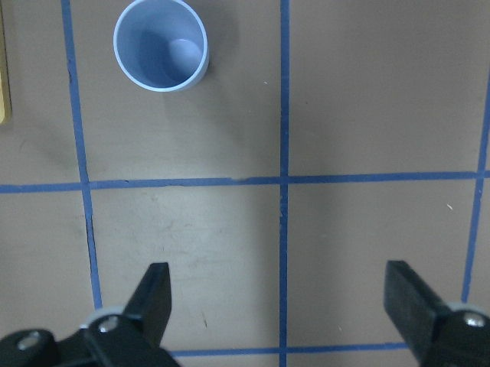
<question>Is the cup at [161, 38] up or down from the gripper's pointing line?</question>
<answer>up</answer>
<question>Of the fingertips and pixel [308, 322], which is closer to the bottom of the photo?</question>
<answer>pixel [308, 322]</answer>
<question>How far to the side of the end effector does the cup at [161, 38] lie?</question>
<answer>left by 112 millimeters</answer>
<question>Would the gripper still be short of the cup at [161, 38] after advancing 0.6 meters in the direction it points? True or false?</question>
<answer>false</answer>
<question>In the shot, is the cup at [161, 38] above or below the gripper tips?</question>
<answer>above</answer>
